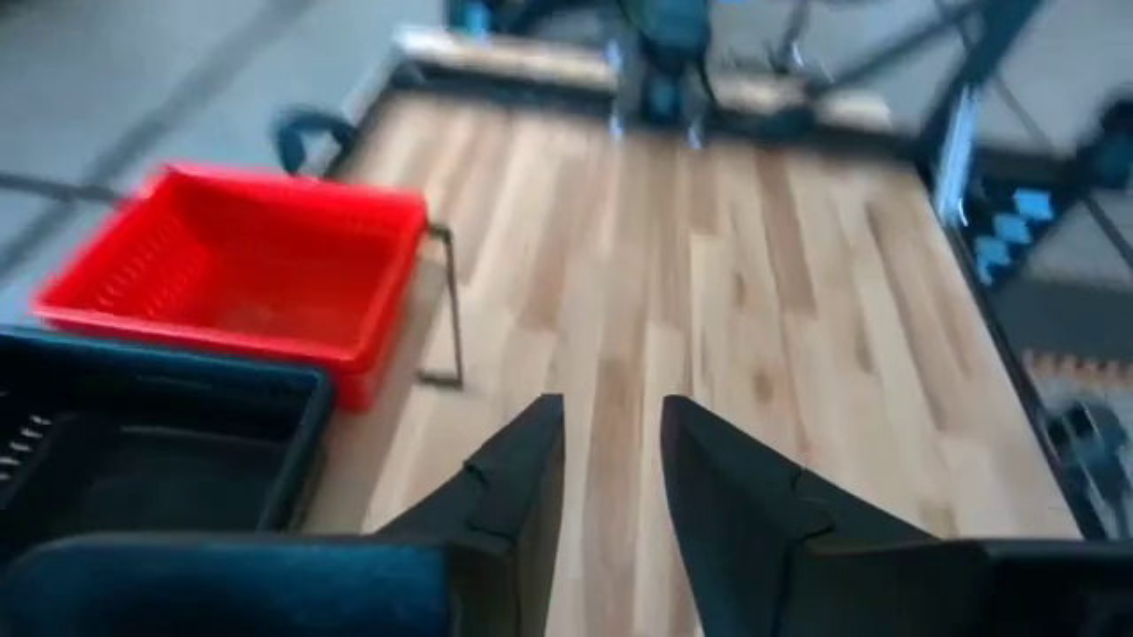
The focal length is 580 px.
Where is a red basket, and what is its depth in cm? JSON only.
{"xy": [245, 264], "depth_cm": 36.4}
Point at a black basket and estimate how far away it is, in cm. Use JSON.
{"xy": [160, 439], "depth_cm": 29.2}
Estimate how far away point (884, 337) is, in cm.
59.1
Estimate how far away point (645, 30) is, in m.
0.716
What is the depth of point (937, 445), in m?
0.510
